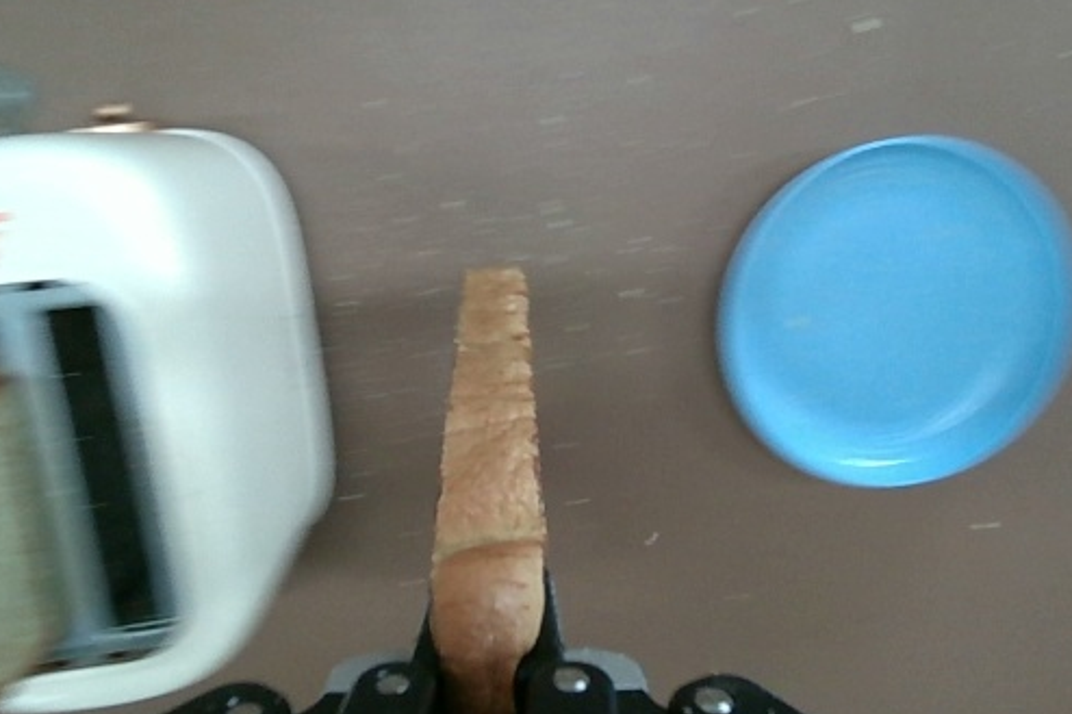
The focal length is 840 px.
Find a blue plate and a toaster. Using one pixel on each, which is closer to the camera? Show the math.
Blue plate: at (903, 298), depth ~ 47.6 cm
Toaster: at (122, 272), depth ~ 29.4 cm
Comparison: 29.4 < 47.6
Answer: toaster
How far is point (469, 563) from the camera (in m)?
0.125
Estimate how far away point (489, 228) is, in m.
0.462
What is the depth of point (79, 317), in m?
0.307
